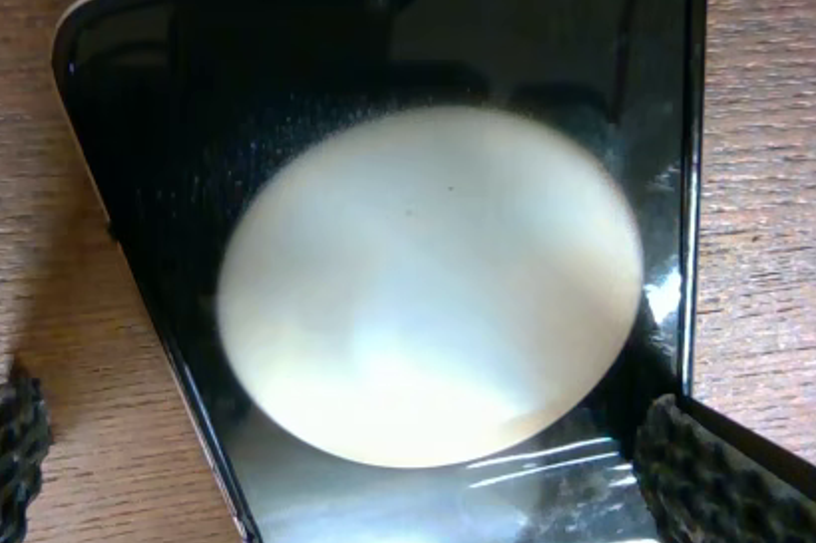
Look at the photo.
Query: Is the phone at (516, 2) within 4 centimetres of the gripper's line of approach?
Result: no
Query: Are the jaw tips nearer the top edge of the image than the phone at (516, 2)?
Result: no
